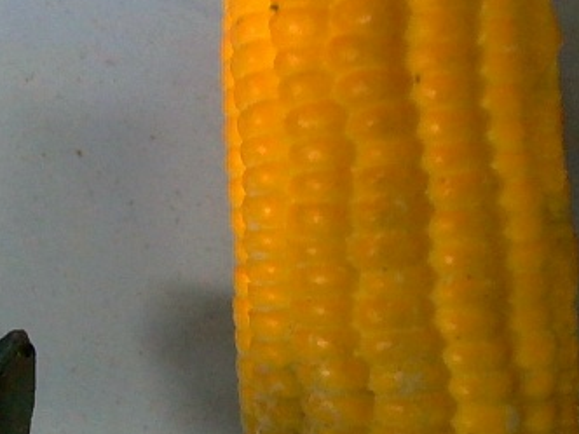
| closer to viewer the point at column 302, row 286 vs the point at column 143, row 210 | point at column 302, row 286 |
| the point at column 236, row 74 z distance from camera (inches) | 3.9 |
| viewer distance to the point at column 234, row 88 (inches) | 3.9 |
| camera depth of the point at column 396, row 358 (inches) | 3.4 |
